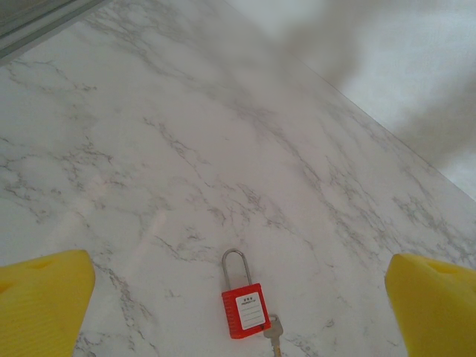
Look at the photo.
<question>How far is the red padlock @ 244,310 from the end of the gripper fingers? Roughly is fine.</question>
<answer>218 mm</answer>
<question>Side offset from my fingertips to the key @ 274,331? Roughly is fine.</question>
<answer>37 mm right</answer>
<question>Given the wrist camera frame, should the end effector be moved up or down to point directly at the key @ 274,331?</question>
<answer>down</answer>
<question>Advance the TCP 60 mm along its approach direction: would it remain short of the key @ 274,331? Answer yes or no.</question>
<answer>yes</answer>
